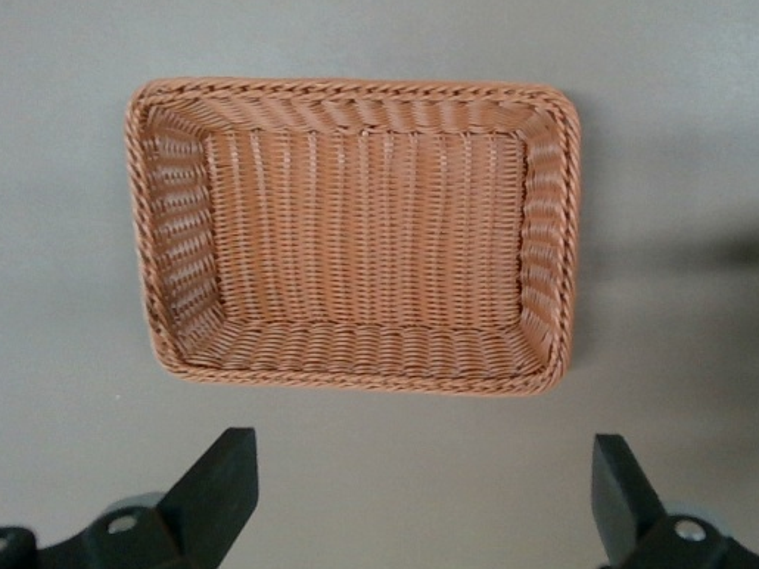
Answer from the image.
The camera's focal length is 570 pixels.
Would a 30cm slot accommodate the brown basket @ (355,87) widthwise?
yes
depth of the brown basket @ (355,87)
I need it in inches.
16.7
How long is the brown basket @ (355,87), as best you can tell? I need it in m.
0.347
